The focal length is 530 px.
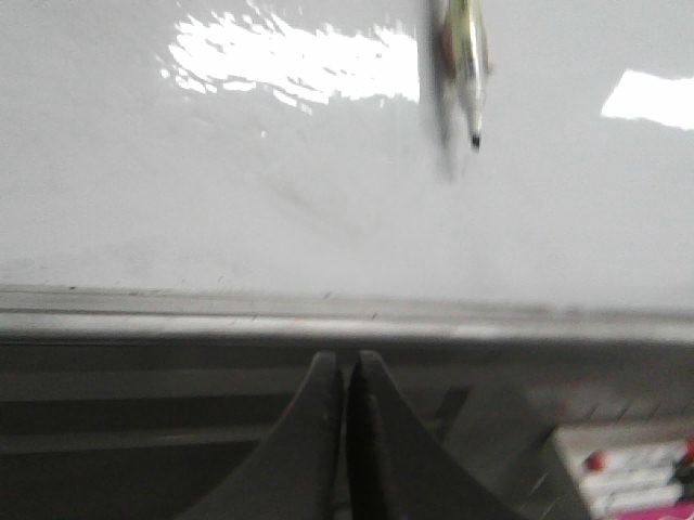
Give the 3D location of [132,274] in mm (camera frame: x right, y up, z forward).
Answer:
(-91, -15, 229)

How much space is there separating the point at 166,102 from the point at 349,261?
4.47 inches

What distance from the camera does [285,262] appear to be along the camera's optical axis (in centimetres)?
25.4

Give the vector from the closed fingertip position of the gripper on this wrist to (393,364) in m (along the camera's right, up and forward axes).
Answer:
(0.025, -0.034, 0.169)

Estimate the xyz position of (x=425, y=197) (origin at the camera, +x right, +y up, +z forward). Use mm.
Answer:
(42, 22, 287)

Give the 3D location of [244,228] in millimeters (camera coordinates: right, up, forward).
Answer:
(-48, 5, 249)

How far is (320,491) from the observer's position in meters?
0.07

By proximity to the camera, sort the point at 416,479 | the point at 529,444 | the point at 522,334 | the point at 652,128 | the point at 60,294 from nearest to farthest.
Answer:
the point at 416,479
the point at 60,294
the point at 522,334
the point at 652,128
the point at 529,444

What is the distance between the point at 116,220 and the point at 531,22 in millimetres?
270

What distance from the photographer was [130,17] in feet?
0.81

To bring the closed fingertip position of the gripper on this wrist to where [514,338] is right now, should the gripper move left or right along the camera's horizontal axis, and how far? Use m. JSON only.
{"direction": "right", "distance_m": 0.090}

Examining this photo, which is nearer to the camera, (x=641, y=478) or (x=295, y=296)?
(x=295, y=296)

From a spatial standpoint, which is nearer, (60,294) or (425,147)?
(60,294)

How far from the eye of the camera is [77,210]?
22.5 centimetres

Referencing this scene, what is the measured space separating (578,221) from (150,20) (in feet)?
0.85

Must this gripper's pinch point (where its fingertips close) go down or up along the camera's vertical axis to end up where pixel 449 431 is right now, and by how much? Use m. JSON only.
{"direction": "down", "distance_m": 0.100}

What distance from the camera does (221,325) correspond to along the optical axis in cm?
23.6

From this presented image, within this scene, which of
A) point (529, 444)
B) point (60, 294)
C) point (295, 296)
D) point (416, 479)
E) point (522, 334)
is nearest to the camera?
point (416, 479)

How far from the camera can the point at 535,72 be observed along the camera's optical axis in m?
0.33

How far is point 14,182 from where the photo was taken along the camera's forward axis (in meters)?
0.22

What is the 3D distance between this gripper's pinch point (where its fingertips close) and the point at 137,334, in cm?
13.8

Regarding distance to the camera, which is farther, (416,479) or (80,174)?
(80,174)

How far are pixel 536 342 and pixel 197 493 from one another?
0.752 feet

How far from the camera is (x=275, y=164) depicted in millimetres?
260

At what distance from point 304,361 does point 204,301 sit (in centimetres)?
5.7

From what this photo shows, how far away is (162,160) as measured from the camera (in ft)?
0.79

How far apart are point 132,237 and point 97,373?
5.9 centimetres
